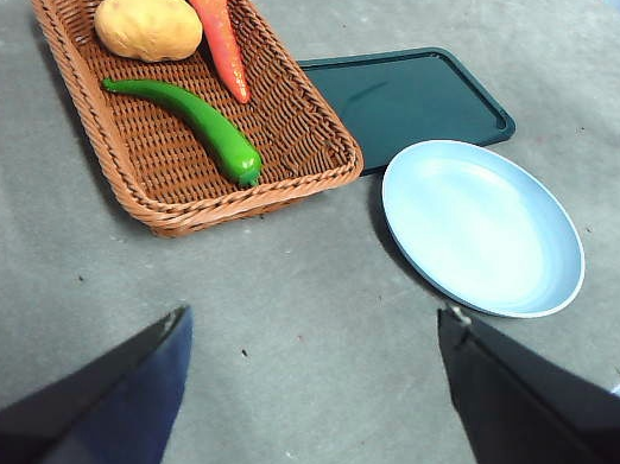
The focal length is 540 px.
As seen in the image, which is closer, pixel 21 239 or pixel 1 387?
pixel 1 387

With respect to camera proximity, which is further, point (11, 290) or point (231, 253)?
point (231, 253)

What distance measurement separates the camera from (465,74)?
663mm

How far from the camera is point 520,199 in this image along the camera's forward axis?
1.789 ft

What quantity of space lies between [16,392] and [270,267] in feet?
0.604

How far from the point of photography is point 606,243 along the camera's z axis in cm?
55.3

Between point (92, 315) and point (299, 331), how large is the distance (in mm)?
142

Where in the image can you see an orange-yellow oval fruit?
[147, 23]

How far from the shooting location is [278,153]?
0.487m

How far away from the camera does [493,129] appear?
0.615 metres

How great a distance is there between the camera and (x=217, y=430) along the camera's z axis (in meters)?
0.340

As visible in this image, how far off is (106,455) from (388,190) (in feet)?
1.368

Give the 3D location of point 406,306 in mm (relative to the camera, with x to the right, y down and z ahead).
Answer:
(78, 60, 435)

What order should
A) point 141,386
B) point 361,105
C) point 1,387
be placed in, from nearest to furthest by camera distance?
point 141,386
point 1,387
point 361,105

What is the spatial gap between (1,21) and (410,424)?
50.1 centimetres

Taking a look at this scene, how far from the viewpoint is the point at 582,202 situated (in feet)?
1.917

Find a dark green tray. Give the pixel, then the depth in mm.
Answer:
(404,101), 601 mm

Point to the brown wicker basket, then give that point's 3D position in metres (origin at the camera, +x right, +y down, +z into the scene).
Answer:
[248, 195], at (-0.043, -0.026, 0.378)

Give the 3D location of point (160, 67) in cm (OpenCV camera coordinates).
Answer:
(-14.2, -15.8, 51.3)

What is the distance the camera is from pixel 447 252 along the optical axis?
480 mm

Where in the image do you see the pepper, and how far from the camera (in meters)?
(212, 128), 0.438 meters
